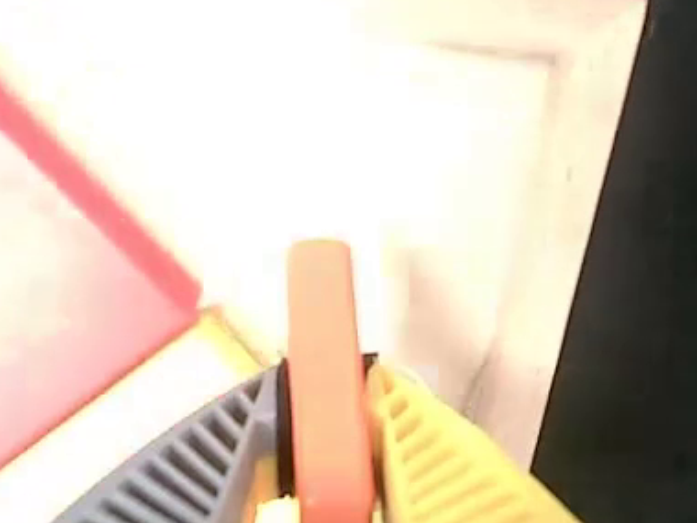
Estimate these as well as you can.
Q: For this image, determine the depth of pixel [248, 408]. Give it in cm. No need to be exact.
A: 12 centimetres.
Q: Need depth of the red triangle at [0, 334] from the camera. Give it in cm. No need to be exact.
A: 15 centimetres.
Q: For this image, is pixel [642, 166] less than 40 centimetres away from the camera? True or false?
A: True.
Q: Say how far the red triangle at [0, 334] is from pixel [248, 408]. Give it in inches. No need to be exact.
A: 2 inches.
